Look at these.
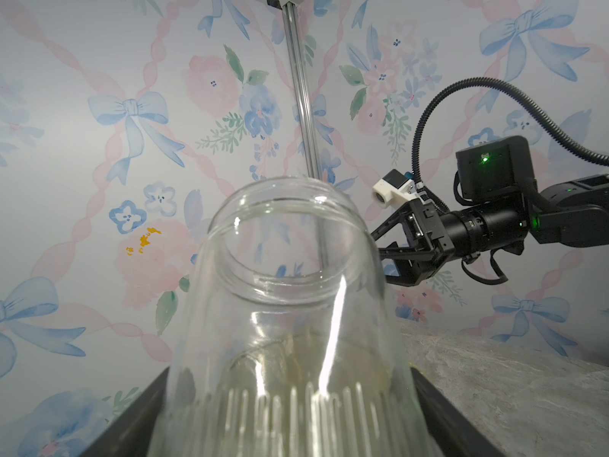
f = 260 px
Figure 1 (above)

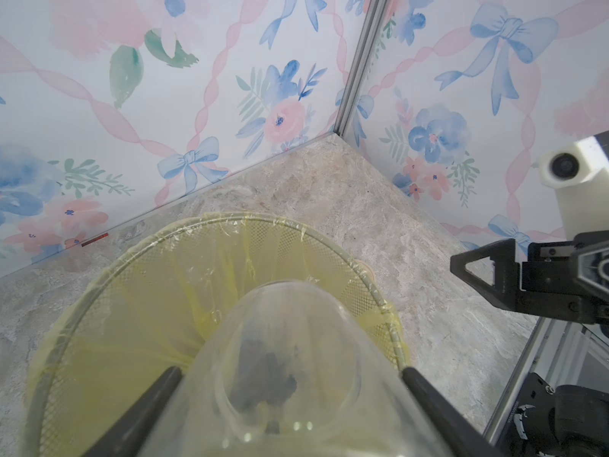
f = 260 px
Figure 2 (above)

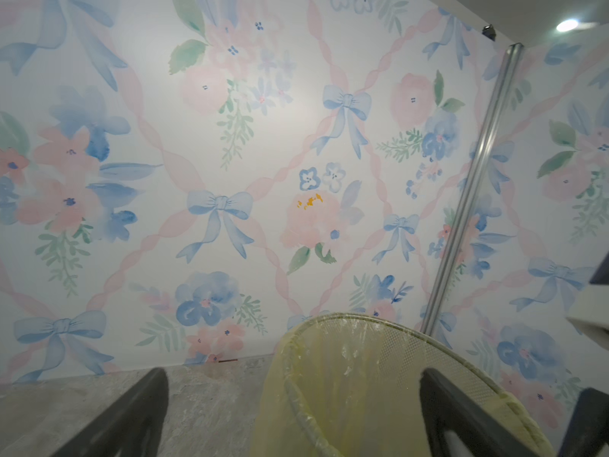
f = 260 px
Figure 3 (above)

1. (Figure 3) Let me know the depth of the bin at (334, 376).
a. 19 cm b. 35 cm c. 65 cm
b. 35 cm
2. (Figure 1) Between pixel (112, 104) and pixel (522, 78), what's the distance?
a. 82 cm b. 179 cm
a. 82 cm
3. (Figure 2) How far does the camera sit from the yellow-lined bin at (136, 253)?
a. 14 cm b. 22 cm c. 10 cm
b. 22 cm
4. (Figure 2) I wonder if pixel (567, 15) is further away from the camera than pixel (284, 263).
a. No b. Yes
b. Yes
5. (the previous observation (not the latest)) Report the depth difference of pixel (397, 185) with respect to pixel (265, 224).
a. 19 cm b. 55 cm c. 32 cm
b. 55 cm
